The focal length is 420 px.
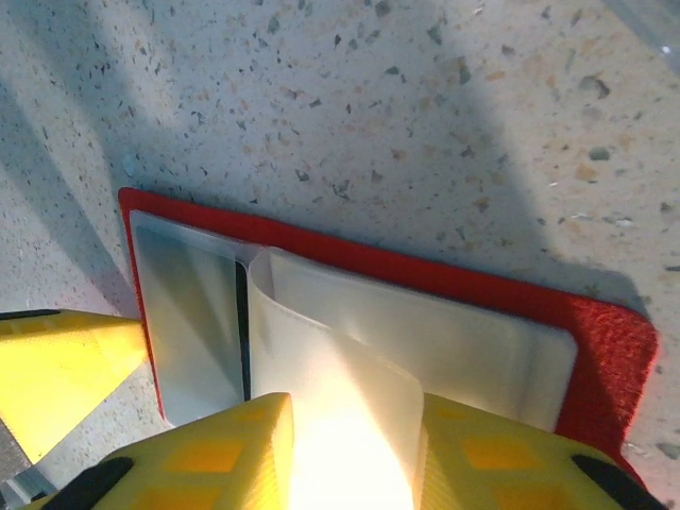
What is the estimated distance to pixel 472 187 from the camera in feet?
0.27

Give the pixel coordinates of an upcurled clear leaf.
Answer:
[340,361]

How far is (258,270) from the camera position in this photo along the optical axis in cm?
11.1

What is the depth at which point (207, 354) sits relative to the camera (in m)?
0.14

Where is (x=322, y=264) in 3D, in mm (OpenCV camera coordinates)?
(-5, 1, 106)

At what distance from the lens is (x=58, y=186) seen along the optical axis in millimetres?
187

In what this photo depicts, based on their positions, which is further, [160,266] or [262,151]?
[160,266]

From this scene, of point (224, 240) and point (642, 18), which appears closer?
point (642, 18)

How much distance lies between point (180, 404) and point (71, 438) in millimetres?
205

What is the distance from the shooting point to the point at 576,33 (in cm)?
6.4

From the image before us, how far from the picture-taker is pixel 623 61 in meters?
0.06

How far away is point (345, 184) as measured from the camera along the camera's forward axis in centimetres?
9.8

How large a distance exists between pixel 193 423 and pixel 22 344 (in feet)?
0.35

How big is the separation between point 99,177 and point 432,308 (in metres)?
0.14

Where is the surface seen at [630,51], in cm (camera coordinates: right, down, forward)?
(4.3, -3.1, 6.1)

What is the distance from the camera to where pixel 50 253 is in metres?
0.22

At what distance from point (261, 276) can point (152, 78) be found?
73 millimetres

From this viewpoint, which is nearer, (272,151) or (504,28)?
(504,28)
